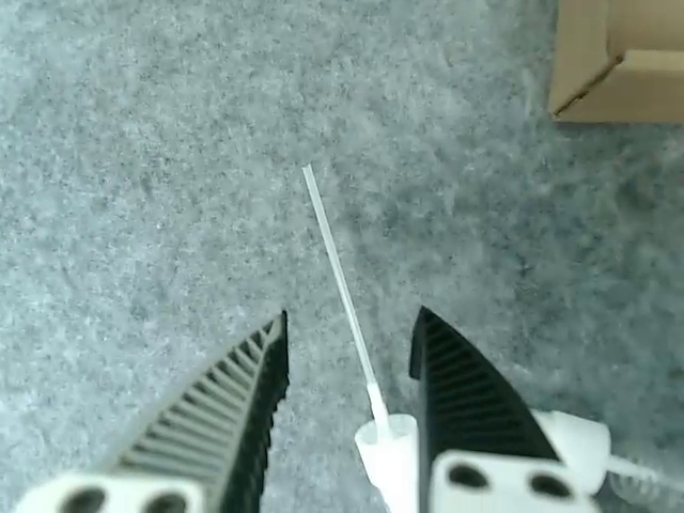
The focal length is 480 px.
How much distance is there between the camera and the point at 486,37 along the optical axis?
0.172m

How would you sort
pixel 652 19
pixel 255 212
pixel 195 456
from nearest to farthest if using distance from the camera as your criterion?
1. pixel 195 456
2. pixel 652 19
3. pixel 255 212

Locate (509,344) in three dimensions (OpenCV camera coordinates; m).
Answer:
(0.064, 0.030, 0.181)

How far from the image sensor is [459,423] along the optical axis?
88 mm

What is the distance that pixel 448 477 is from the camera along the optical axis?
7.5 centimetres

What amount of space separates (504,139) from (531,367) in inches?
3.32

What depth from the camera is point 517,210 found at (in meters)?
0.176

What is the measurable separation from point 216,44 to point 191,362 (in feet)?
0.429

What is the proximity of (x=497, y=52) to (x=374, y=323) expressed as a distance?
108 millimetres

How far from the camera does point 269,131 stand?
0.191 meters

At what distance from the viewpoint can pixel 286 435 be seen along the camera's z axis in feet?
0.666

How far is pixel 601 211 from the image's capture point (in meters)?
0.171

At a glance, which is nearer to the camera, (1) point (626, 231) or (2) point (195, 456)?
(2) point (195, 456)

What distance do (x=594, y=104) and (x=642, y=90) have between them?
16 millimetres

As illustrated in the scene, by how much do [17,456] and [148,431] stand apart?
0.637 ft

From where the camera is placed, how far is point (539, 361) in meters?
0.180

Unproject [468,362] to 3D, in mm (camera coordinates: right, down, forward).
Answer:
(28, 22, 105)

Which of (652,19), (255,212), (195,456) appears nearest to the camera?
(195,456)

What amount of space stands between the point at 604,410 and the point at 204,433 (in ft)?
0.503

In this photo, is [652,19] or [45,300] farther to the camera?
[45,300]

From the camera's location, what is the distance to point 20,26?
0.208 metres

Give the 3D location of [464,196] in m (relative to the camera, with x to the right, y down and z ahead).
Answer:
(0.046, -0.025, 0.179)

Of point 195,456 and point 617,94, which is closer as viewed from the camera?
point 195,456
